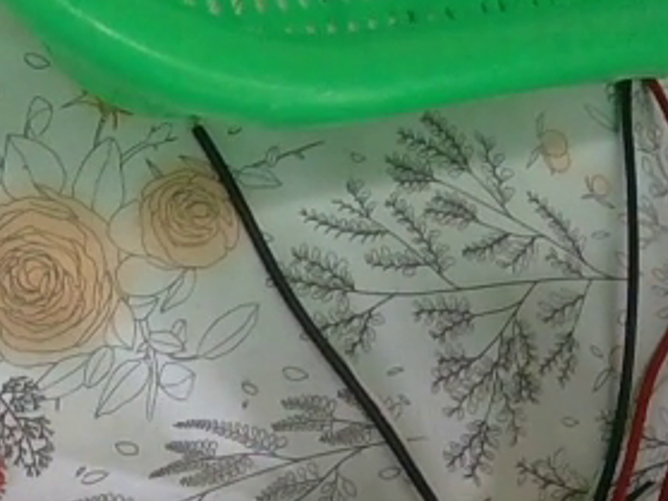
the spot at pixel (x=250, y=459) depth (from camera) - 23.1 centimetres
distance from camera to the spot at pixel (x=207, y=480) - 22.5 centimetres
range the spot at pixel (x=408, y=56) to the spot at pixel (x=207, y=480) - 11.9 centimetres
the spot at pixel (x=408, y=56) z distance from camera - 15.9 centimetres
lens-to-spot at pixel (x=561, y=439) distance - 27.0 centimetres
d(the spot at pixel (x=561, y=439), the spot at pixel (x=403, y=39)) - 15.2 centimetres
